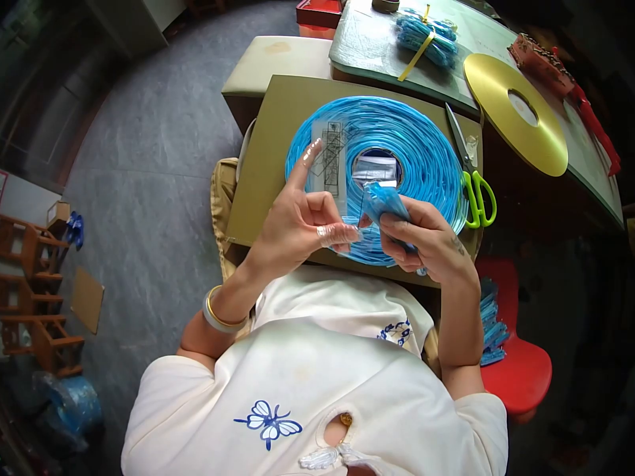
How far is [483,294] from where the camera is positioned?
559 mm

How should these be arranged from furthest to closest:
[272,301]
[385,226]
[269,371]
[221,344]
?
[272,301] > [221,344] > [385,226] > [269,371]

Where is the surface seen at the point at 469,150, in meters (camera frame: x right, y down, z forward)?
(0.308, -0.178, 0.399)

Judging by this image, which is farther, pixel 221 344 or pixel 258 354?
pixel 221 344

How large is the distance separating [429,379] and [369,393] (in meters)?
0.084

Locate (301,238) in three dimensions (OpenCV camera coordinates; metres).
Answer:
(-0.014, 0.000, 0.214)

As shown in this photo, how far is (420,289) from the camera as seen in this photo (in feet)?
1.325

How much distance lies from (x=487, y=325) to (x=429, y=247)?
508mm

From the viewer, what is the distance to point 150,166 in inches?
41.93

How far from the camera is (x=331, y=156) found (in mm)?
364

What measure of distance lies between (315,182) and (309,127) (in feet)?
0.314

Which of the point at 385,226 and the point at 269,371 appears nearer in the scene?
the point at 269,371

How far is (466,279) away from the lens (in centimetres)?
20.8

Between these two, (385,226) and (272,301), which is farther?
(272,301)

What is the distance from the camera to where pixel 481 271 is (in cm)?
92.7

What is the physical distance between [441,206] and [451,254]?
19.0 cm

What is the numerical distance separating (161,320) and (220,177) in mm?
868

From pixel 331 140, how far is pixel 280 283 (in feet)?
0.797

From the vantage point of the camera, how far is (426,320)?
373 millimetres

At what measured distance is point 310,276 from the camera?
0.394m

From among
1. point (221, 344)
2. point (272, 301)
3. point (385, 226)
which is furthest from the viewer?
point (272, 301)

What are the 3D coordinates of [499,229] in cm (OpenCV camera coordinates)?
(85.5, -4.4, 90.5)

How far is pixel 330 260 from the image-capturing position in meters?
0.404
